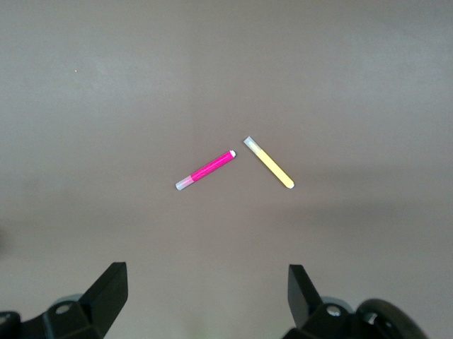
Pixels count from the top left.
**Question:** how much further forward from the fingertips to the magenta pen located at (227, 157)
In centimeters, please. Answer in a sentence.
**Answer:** The remaining forward travel before the fingers are even with the magenta pen located at (227, 157) is 37.6 centimeters.

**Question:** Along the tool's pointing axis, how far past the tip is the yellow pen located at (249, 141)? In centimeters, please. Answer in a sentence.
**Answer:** Looking down the gripper's axis, the fingertips are behind the yellow pen located at (249, 141) by 37.1 centimeters.

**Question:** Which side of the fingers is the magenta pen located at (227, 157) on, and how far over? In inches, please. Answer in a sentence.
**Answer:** The lateral move that lines the hand up with the magenta pen located at (227, 157) is 0.5 inches to the right.

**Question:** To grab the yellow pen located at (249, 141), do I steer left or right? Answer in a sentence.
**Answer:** The yellow pen located at (249, 141) is positioned to the gripper's right.

